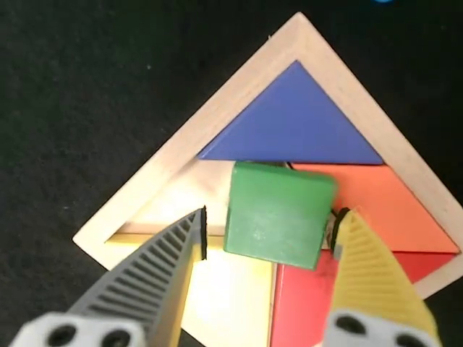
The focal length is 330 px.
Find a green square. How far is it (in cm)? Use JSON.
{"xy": [279, 214], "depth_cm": 13.5}
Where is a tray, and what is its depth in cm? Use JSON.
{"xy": [173, 157], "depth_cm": 14.0}
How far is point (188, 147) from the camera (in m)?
0.14
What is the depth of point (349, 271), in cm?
9.5
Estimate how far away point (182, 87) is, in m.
0.13
